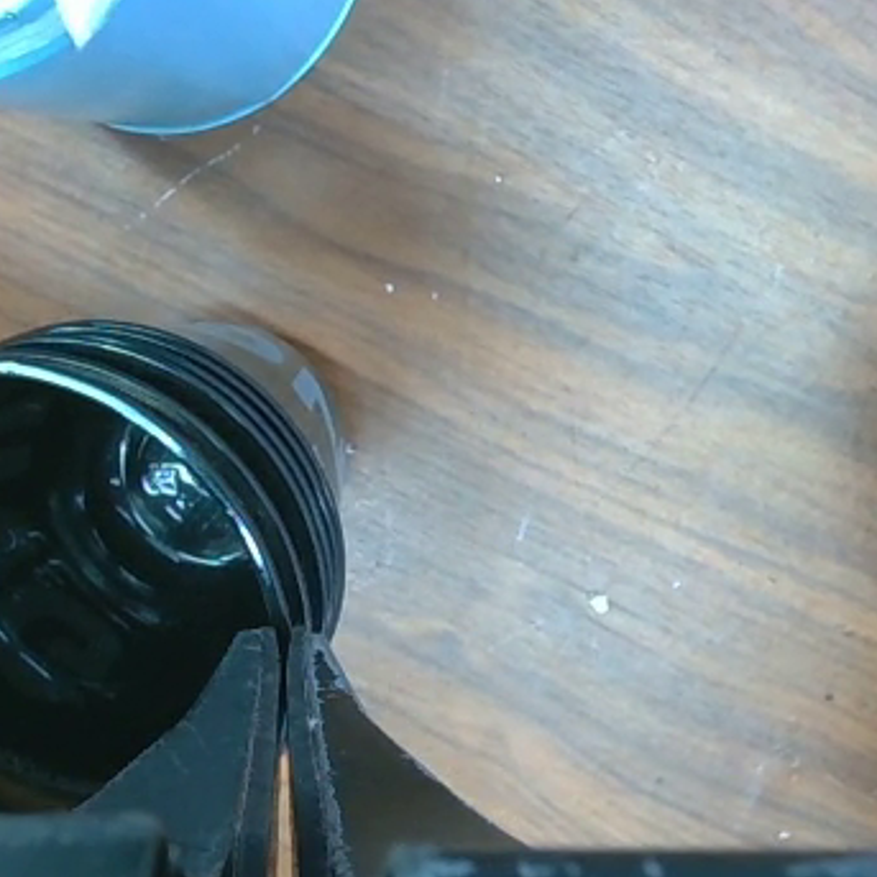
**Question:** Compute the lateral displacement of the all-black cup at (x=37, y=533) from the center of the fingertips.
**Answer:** About 5.2cm left.

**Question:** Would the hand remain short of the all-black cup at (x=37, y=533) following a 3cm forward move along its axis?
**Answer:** yes

